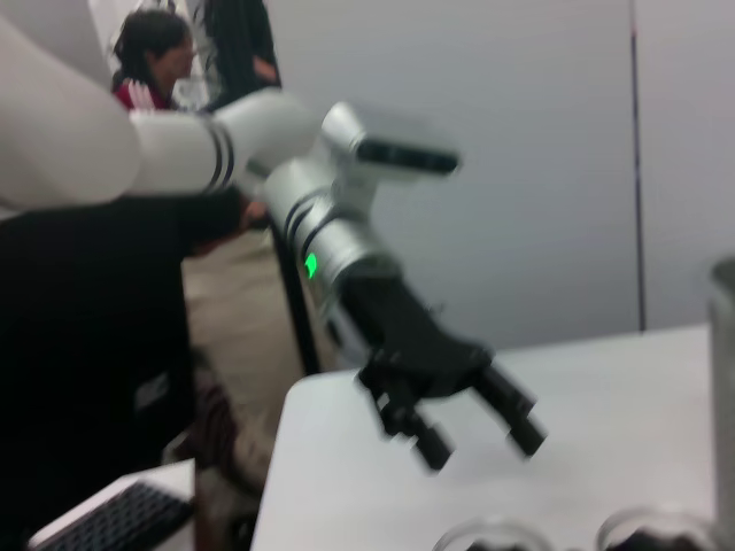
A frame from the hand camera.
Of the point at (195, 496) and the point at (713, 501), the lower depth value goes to the point at (713, 501).
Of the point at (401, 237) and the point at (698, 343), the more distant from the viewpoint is the point at (401, 237).
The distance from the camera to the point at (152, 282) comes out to 32.2in.
